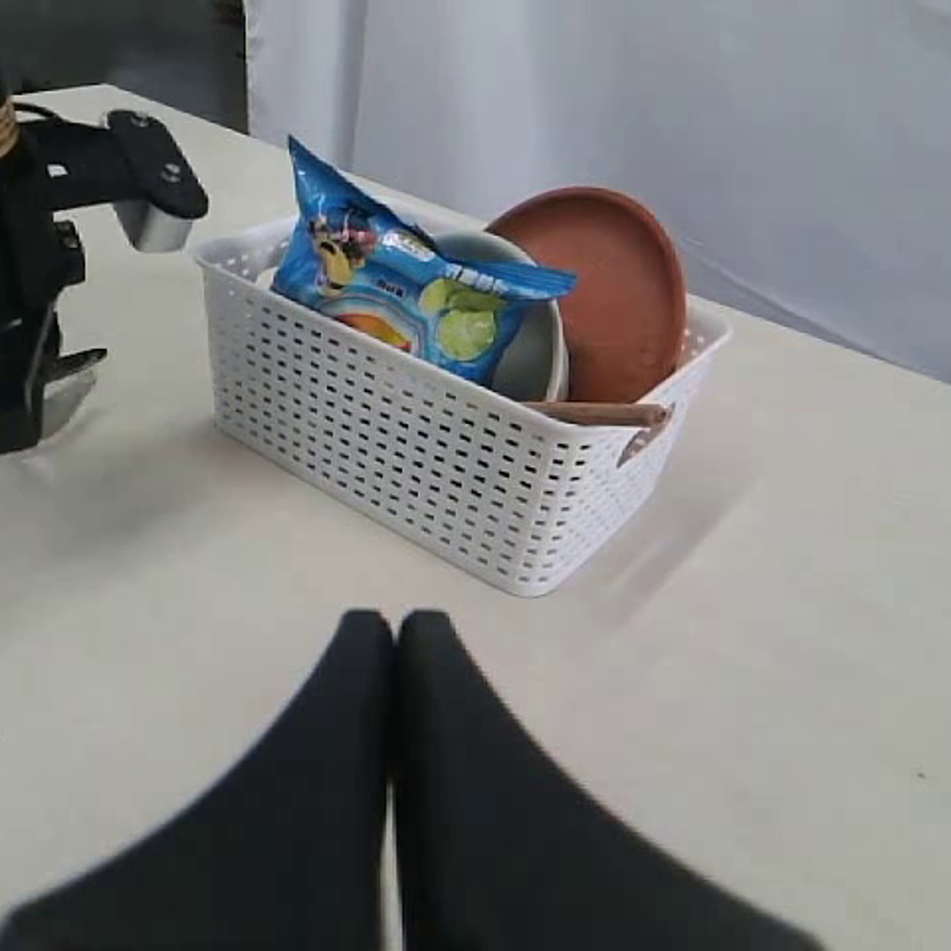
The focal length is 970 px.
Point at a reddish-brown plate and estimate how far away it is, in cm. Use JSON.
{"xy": [623, 312], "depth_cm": 43.6}
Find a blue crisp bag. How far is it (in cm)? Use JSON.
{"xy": [359, 266], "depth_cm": 40.0}
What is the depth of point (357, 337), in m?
0.395
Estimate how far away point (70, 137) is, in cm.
36.0
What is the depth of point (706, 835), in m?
0.322
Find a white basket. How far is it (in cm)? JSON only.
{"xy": [504, 490], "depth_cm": 38.2}
